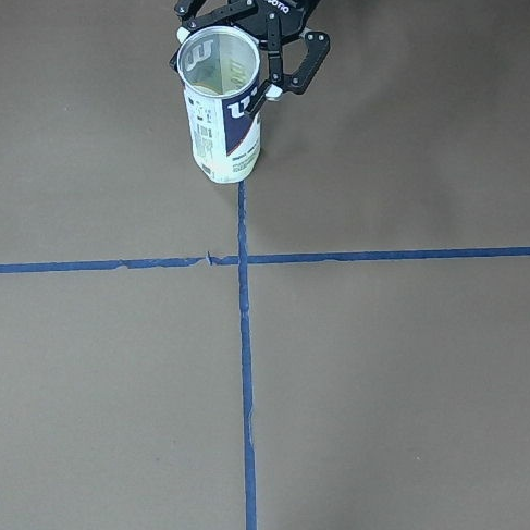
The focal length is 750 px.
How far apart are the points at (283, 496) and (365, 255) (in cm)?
26.4
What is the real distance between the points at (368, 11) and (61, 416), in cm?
60.5
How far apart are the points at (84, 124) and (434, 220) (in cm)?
42.6
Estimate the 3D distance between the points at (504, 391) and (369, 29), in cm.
46.6
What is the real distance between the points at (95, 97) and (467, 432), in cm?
56.8
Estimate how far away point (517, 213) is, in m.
0.876
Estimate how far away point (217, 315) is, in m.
0.809
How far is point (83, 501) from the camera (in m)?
0.728
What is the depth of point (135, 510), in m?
0.726
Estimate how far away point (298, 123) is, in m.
0.906
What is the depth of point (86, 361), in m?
0.780
